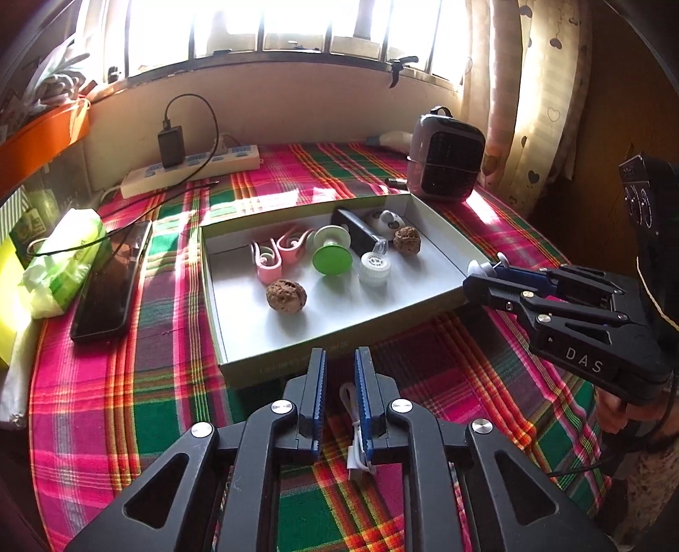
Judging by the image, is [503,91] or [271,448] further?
[503,91]

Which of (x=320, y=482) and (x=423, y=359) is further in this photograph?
(x=423, y=359)

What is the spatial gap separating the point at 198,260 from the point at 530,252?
1.446ft

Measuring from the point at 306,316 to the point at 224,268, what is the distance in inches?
3.62

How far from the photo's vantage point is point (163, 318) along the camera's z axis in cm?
18.0

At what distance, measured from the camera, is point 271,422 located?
0.230 ft

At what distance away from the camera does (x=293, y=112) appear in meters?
0.454

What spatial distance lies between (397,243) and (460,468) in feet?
0.709

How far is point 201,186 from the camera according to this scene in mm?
328

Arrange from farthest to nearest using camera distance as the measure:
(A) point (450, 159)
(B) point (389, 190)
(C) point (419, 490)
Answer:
1. (B) point (389, 190)
2. (A) point (450, 159)
3. (C) point (419, 490)

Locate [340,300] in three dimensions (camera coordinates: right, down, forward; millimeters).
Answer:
(1, 10, 213)

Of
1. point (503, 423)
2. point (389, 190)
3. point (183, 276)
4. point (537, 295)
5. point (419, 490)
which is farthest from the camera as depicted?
point (389, 190)

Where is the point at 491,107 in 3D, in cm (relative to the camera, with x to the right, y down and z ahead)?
(31.5, -37.5, 37.6)

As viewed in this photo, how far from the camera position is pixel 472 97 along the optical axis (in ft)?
1.418

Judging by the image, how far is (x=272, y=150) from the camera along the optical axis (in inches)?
18.32

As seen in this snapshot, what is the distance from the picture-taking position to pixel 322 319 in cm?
19.8

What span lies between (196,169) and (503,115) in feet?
1.951

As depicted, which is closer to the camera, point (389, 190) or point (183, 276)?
point (183, 276)

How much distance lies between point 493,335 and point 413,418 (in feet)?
0.591

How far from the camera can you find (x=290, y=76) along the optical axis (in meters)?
0.392

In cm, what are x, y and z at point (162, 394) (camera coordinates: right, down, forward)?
(-12.2, 7.3, 13.9)

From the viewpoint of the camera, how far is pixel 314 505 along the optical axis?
0.109 metres

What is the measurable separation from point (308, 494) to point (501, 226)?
43.1 centimetres
